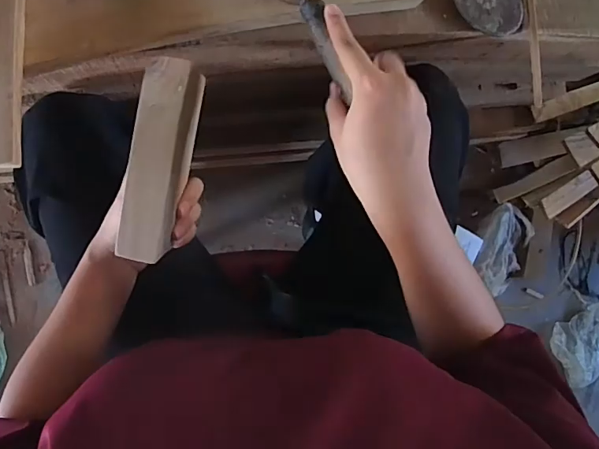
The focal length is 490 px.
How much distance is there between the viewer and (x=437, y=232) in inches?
14.43

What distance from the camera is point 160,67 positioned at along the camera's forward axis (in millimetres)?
364

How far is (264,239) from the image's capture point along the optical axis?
1087 mm

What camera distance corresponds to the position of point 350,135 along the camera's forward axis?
1.174ft

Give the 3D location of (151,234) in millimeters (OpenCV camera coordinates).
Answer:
(-120, 10, 384)

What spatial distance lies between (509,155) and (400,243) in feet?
2.790

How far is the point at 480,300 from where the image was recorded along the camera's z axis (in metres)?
0.397

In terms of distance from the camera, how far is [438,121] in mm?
541

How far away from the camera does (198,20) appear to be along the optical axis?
432 millimetres

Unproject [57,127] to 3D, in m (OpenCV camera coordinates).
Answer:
(-0.259, -0.102, 0.468)

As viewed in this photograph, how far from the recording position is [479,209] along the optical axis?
3.695 ft

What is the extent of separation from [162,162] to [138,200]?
0.037 m

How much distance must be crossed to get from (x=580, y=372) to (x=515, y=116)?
0.767 metres

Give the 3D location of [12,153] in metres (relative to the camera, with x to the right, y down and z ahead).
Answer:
(-0.245, -0.057, 0.361)

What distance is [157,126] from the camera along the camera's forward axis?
1.210 ft
